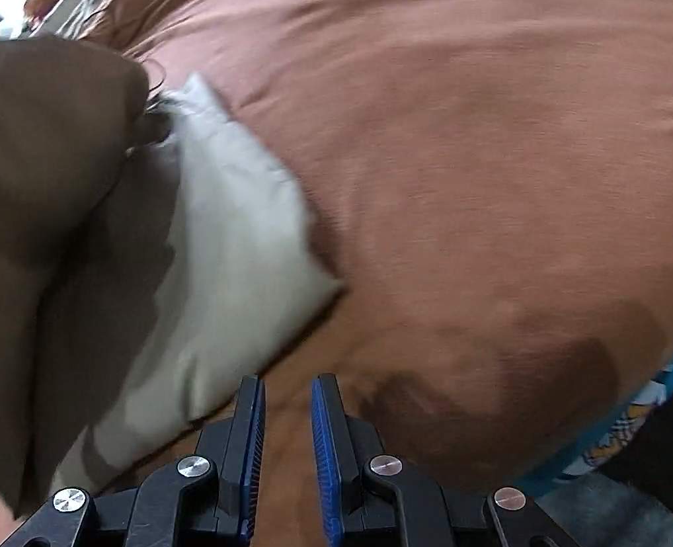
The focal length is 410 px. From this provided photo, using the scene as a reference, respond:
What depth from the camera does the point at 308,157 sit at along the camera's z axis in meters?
0.23

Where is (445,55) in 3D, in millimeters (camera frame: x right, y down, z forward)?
(66, -125, 207)

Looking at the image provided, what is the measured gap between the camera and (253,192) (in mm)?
191

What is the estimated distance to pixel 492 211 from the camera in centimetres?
16.3

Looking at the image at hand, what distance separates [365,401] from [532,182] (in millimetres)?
116

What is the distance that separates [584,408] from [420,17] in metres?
0.24

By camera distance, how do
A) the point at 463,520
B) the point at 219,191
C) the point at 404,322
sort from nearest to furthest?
the point at 463,520 → the point at 404,322 → the point at 219,191

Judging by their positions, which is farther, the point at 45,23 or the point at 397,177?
the point at 45,23

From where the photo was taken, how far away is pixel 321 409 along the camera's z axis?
0.327 ft

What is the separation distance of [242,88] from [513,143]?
23.3cm

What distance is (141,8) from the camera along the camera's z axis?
2.052 feet

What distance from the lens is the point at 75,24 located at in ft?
3.08

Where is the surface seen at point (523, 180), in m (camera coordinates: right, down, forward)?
(0.081, -0.040, 0.160)

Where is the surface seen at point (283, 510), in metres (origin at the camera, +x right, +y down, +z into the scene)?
(-0.022, 0.110, 0.167)

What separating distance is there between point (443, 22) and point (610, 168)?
144mm

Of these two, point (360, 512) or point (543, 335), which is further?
point (543, 335)

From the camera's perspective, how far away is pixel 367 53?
0.790 ft

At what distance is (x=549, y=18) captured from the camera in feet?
0.59

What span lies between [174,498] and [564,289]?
0.472 feet

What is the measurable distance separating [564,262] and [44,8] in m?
2.23

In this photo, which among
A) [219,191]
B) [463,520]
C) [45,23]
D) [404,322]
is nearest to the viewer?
[463,520]

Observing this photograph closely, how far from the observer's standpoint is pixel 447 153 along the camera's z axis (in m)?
0.18
